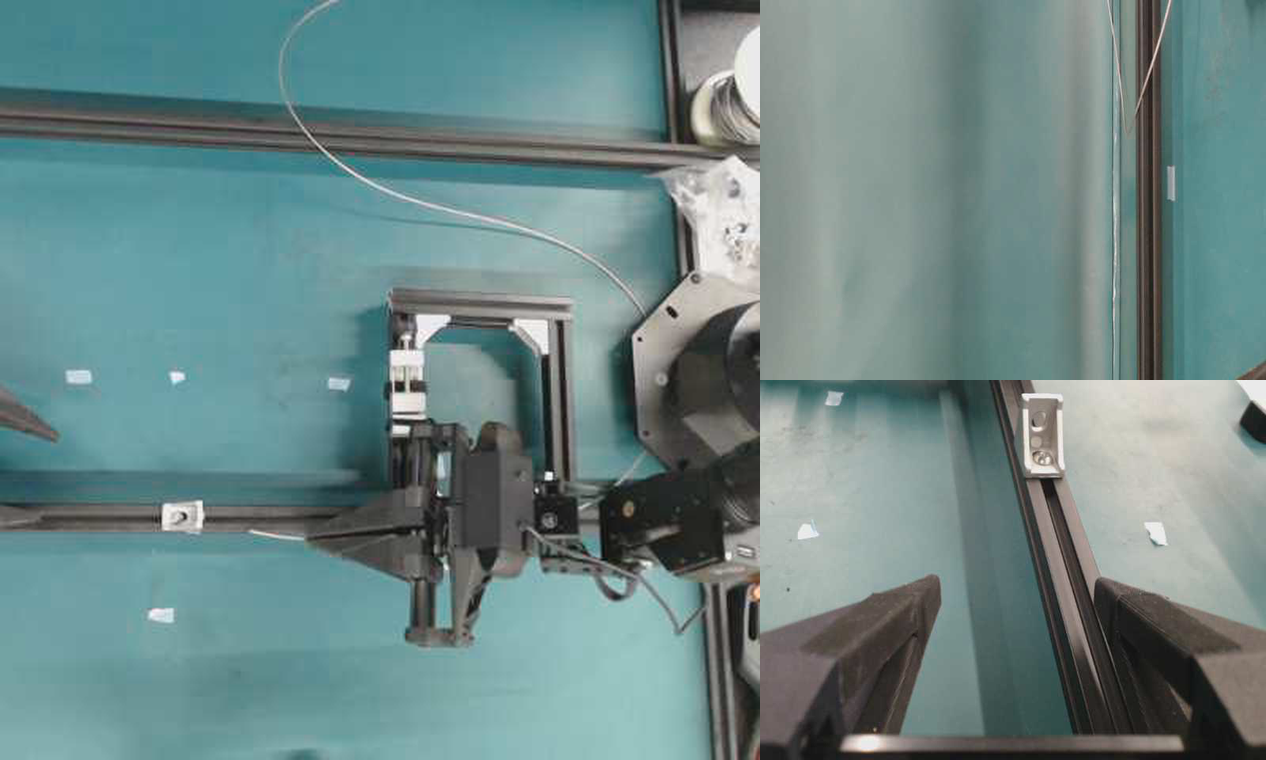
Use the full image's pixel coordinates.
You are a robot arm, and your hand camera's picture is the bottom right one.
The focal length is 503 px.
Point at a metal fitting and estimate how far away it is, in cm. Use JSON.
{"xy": [1044, 434], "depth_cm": 24.1}
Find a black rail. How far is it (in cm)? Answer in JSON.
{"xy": [1057, 562], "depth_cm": 19.5}
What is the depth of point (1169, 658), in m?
0.101
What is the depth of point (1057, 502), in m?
0.226
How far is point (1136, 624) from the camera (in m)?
0.121
